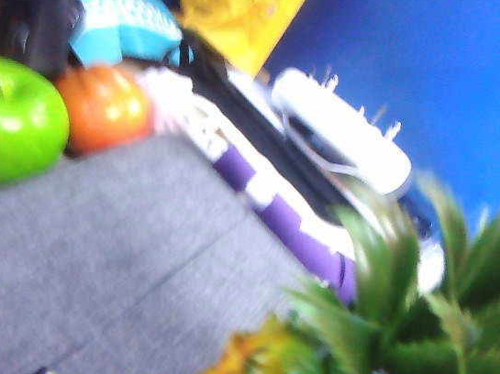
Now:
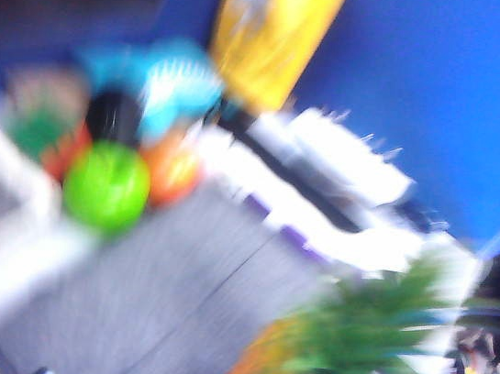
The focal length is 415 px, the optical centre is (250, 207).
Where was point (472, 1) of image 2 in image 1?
out of view
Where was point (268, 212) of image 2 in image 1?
[240, 184]
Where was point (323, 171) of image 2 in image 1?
[308, 147]
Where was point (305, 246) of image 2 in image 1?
[287, 234]
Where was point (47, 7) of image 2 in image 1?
out of view
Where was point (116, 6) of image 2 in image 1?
out of view
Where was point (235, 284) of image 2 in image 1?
[187, 279]
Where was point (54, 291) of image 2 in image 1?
out of view
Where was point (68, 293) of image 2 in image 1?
out of view
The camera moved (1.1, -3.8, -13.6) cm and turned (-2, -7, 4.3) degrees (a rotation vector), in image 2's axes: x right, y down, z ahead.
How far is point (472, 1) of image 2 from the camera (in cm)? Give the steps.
Match in image 1: out of view, so can't triangulate
Depth by eye ≈ 58.4 cm
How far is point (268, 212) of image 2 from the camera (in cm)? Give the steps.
Match in image 1: (240, 184)
Lens distortion: small
With the camera's turn undone = (240, 184) rotated by (2, 7, -4.3) degrees = (289, 168)
Parallax in y = 168 - 212 = -44 px
Pixels from centre = 168 - 207 = -39 px
Depth = (focal length · move down - pixels from centre · move ahead) / parallax = (415 · (-3.8) - (-39) · (-13.6)) / (-44) = (-1577 - 530.4) / (-44) = -2107.4 / (-44) = 47.9 cm
